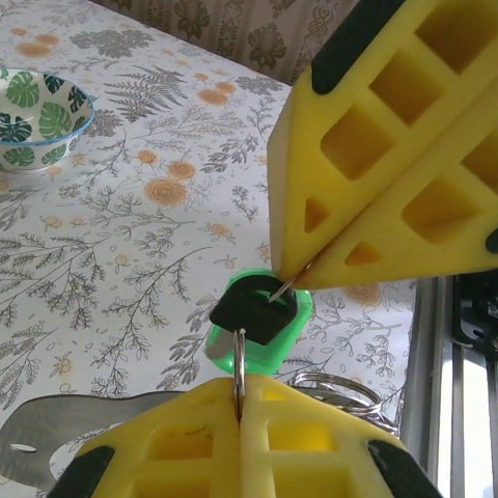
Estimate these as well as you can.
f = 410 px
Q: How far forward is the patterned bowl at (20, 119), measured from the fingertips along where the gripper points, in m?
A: roughly 0.332 metres
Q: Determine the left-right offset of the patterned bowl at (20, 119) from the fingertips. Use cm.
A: 20.8 centimetres to the left
